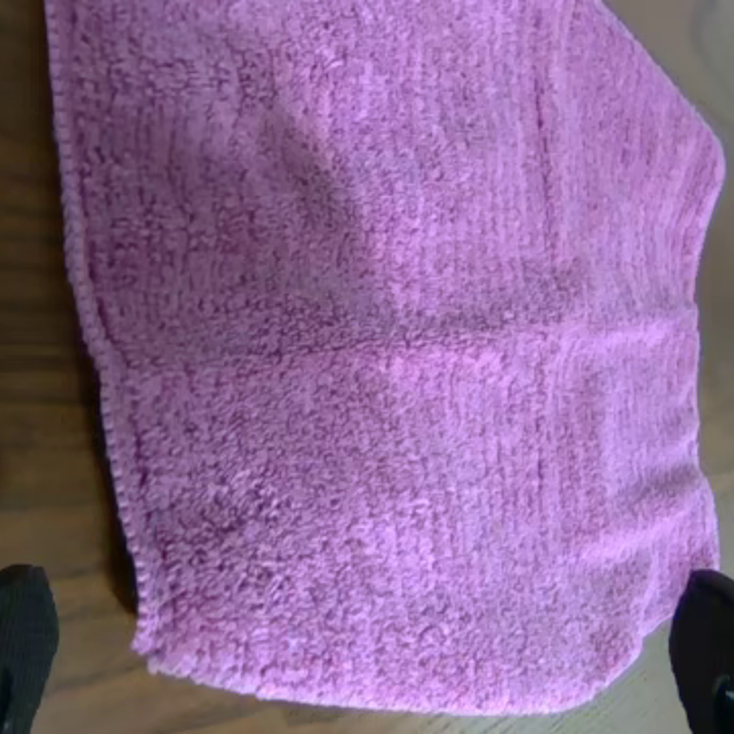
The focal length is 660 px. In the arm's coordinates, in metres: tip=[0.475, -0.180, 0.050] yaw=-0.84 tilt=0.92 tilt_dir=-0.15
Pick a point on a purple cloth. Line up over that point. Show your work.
Purple cloth: at (390, 186)
Going straight down, the gripper lands at: (174, 551)
Error right in the image ≈ 0.064 m
Error up in the image ≈ 0.090 m
Image right, in the arm's axes = (cos(yaw), sin(yaw)) = (cos(-0.84), sin(-0.84)) = (0.667, -0.745)
Image up, in the arm's axes = (-sin(yaw), cos(yaw)) = (0.745, 0.667)
Move = error right * image right + error up * image up = 0.064 * (0.667, -0.745) + 0.090 * (0.745, 0.667) = (0.110, 0.012) m
Target = tip + move = (0.475, -0.180) + (0.110, 0.012) = (0.585, -0.168) m
Distance to move = sqrt(0.110^2 + 0.012^2) = 0.111 m
Lined up to begin with (within 0.02 m)? 0.111 >= 0.02, so no
